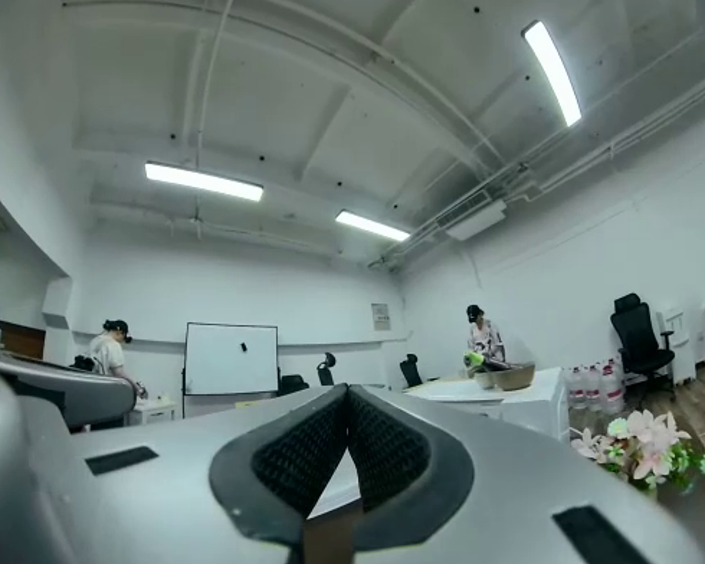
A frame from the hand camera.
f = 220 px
Roughly how much farther back than the point at [517, 127] is the point at [488, 317]?
Answer:
Roughly 0.98 meters
Between the point at [340, 337] and the point at [488, 317], how far is it?
Answer:
Roughly 2.47 meters
How far does the point at [340, 337] lie from the point of view of this shot?
Answer:
Roughly 3.65 meters
Of the two, the point at [199, 410] and the point at [265, 304], which one is farther back?
Answer:
The point at [265, 304]
